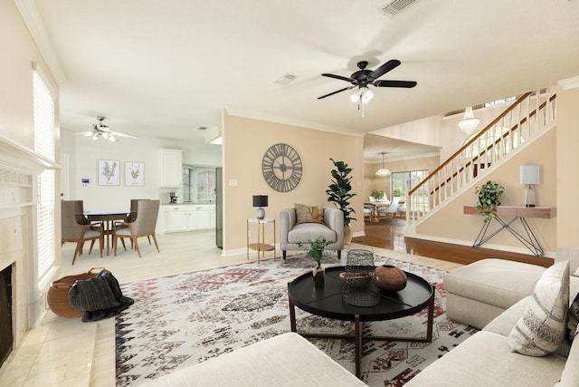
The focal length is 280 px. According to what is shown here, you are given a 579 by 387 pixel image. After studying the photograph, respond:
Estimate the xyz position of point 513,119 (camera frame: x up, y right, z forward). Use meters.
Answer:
(1.99, 6.00, 7.44)

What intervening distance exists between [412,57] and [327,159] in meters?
3.18

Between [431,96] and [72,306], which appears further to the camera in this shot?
[431,96]

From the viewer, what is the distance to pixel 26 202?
6.80 ft

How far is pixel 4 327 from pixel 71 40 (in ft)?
8.01

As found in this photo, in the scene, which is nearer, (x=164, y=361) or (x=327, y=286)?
(x=164, y=361)

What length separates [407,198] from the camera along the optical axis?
6750 mm

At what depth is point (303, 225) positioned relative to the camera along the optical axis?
14.8ft

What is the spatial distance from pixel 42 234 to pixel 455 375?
11.2 ft

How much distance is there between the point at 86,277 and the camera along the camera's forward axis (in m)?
2.62

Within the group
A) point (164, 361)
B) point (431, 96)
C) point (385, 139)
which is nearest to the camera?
point (164, 361)

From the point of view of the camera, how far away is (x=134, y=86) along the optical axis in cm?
375

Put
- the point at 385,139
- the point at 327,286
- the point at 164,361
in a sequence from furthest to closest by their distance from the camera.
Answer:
the point at 385,139, the point at 327,286, the point at 164,361

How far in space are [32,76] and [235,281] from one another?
8.89ft

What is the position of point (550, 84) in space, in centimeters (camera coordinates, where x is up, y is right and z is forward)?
(146, 352, 374)

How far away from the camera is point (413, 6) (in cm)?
215

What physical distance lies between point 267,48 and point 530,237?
5.23m

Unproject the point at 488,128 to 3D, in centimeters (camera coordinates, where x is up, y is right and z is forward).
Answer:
(130, 395, 552)

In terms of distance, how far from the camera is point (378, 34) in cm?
253

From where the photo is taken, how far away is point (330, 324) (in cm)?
224

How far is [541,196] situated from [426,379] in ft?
17.3

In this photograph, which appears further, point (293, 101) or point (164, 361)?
point (293, 101)

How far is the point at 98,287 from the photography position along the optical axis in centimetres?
235
